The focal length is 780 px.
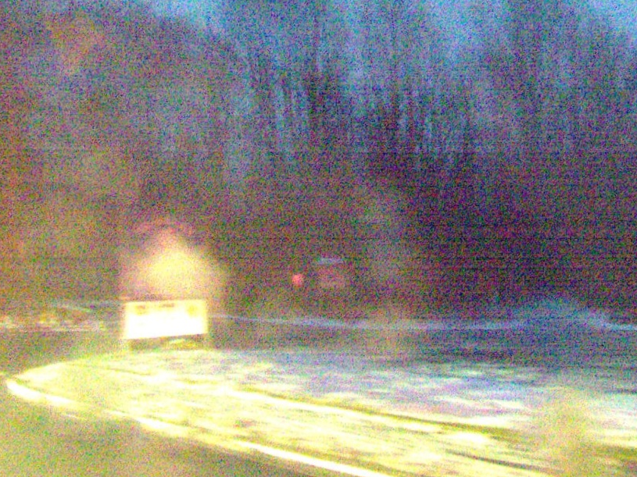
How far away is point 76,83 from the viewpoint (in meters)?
24.0

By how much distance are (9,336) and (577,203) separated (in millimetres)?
43029

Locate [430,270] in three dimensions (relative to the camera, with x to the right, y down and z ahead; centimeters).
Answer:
(439, 121, 3020)

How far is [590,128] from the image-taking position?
48.1 m

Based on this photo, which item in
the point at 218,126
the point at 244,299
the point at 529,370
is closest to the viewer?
the point at 529,370

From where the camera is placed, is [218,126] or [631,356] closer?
[631,356]

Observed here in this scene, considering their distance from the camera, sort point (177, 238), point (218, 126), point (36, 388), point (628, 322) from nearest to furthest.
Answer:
1. point (36, 388)
2. point (177, 238)
3. point (628, 322)
4. point (218, 126)

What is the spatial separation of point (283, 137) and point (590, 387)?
188 feet

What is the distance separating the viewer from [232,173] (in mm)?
64211

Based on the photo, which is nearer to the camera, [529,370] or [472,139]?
[529,370]

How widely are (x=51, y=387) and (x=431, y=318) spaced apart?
21.7 meters

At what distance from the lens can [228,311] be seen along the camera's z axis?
117ft

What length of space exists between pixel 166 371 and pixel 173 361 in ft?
7.61

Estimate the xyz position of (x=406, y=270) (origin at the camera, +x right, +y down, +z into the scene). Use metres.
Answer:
(3.55, 1.23, 30.72)

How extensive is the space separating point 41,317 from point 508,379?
1700cm

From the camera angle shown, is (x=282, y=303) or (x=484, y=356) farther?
(x=282, y=303)

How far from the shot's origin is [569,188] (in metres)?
55.8

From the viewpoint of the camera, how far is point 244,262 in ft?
123

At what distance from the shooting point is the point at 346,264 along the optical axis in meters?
31.9

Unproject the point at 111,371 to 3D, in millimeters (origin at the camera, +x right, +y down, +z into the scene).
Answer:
(-3028, 1937, 12171)

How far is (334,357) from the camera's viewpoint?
16.3 m

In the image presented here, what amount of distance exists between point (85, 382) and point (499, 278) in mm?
24229

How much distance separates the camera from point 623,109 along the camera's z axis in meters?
42.7
